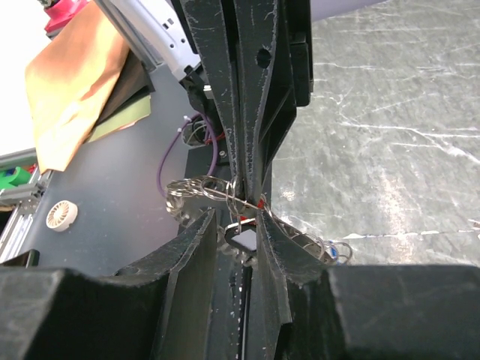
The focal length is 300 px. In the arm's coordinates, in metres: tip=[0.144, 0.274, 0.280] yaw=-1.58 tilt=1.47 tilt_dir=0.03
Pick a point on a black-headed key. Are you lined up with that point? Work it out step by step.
Black-headed key: pixel (243, 239)
Where the gripper would land if it went straight down: (251, 233)
Error right in the picture ≈ -0.006 m
Error up in the picture ≈ -0.002 m
Picture right, in the arm's axes = (cos(yaw), sin(yaw)) = (cos(-1.58), sin(-1.58)) = (-0.009, -1.000)
Picture up, in the arm's axes = (-sin(yaw), cos(yaw)) = (1.000, -0.009)
Move = error right × picture right + error up × picture up = -0.006 × (-0.009, -1.000) + (-0.002) × (1.000, -0.009) = (-0.002, 0.006) m
Goal = tip + move = (0.144, 0.274) + (-0.002, 0.006) = (0.142, 0.280) m
Distance to move = √((-0.002)² + 0.006²) = 0.006 m
Lined up (within 0.02 m)? 0.006 < 0.02, so yes
